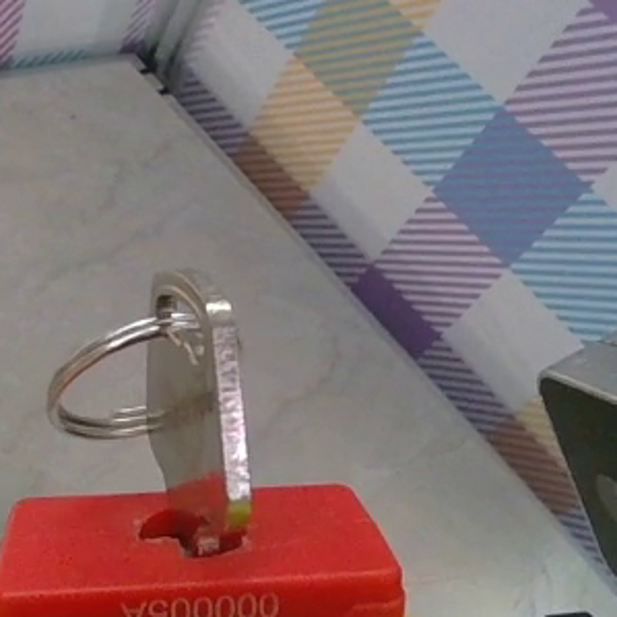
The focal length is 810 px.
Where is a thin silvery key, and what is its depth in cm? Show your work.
Pixel: (197, 430)
Endpoints: (184, 270), (207, 554)
Size in pixels = sqrt((207 - 184)^2 + (554 - 270)^2) = 285 px
Real size: about 2.7 cm
Distance from the camera = focal length * real size / size in pixels = 810 * 2.7 / 285 = 7.7 cm
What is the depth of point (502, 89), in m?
0.591
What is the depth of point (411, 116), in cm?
64.7
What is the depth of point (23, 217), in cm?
56.2
